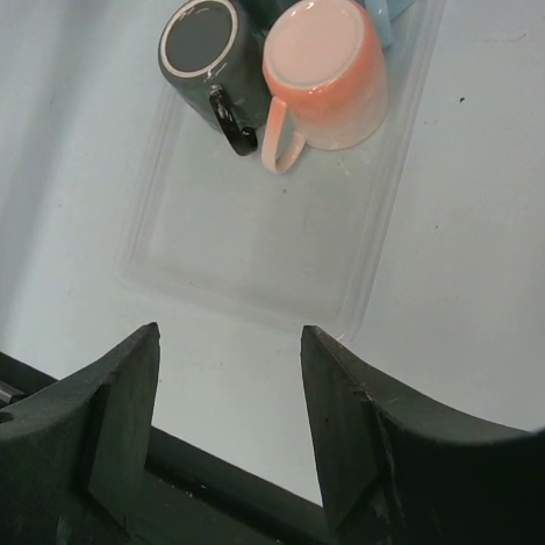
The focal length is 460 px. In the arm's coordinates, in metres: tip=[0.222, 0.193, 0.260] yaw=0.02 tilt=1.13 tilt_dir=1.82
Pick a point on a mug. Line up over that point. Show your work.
Mug: at (324, 63)
Going straight down, the gripper lands at: (369, 352)
Gap right in the picture ≈ 0.001 m
Gap up in the picture ≈ 0.195 m
Picture right, in the arm's axes = (cos(yaw), sin(yaw)) = (cos(0.02), sin(0.02)) = (1.000, 0.020)
Picture up, in the arm's axes = (-sin(yaw), cos(yaw)) = (-0.020, 1.000)
Move = gap right × picture right + gap up × picture up = 0.001 × (1.000, 0.020) + 0.195 × (-0.020, 1.000) = (-0.003, 0.195) m
Target = tip + move = (0.222, 0.193) + (-0.003, 0.195) = (0.219, 0.388) m
Length of the move = √((-0.003)² + 0.195²) = 0.195 m
Lined up before moving (within 0.02 m)? 0.195 ≥ 0.02, so no
